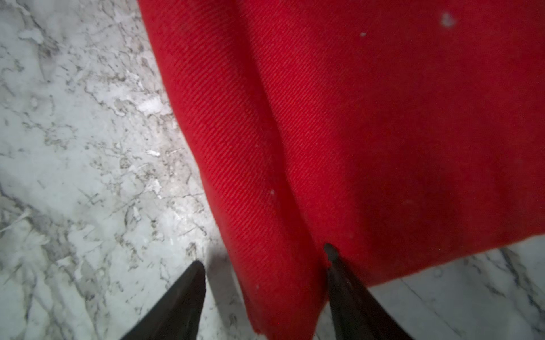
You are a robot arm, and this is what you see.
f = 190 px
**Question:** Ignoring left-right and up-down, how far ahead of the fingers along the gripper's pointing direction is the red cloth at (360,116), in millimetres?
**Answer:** Something like 25 mm.

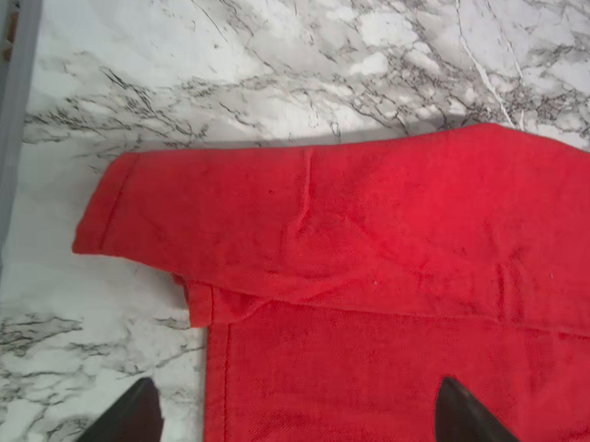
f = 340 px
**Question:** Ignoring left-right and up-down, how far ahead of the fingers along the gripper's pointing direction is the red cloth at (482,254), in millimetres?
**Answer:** Something like 156 mm.

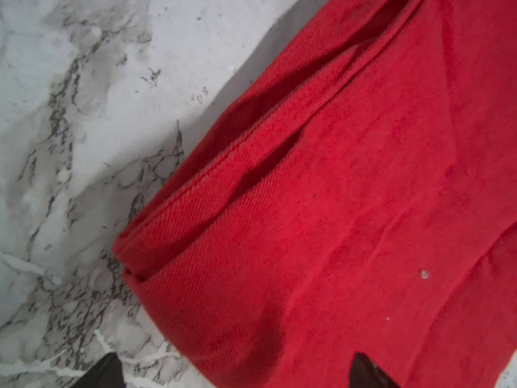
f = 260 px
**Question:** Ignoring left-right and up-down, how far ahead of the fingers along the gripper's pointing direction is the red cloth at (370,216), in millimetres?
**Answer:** Something like 73 mm.

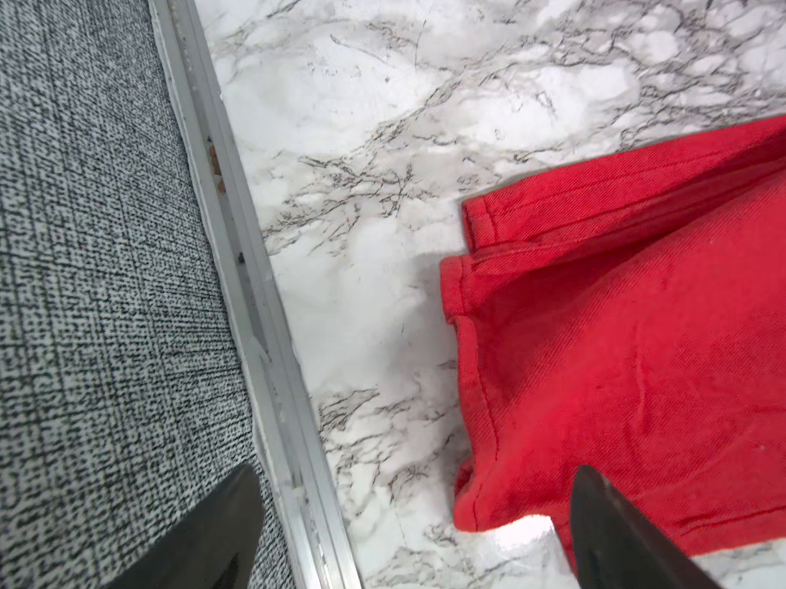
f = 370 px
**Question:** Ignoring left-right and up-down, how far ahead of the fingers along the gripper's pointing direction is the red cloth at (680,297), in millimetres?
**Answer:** Something like 123 mm.

